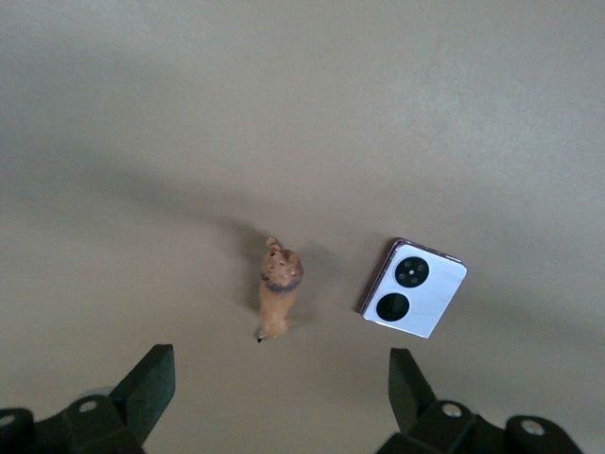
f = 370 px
the spot at pixel (462,16) z-depth ... 276 millimetres
est. distance the spot at pixel (189,177) to the lion statue seen at (279,288) ... 125 millimetres
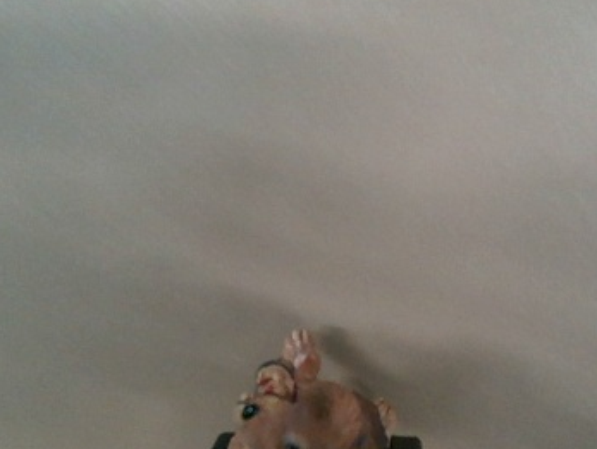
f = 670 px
the spot at pixel (367,131) z-depth ... 179 millimetres
est. distance the spot at pixel (81,57) to the spot at pixel (64,102) ... 14 millimetres
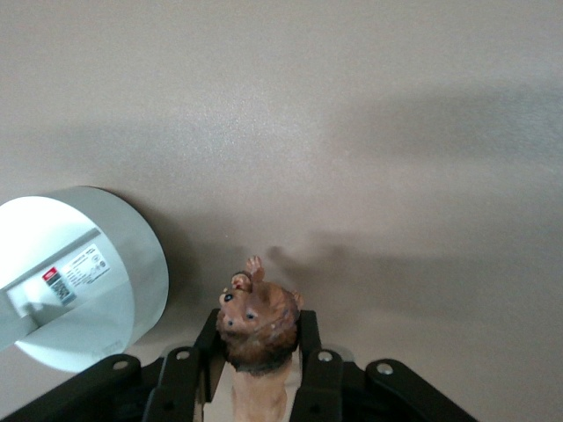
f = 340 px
the white round container seen at (83,290) z-depth ... 199 millimetres
est. distance the white round container seen at (83,290) to the spot at pixel (5,165) ... 118 millimetres
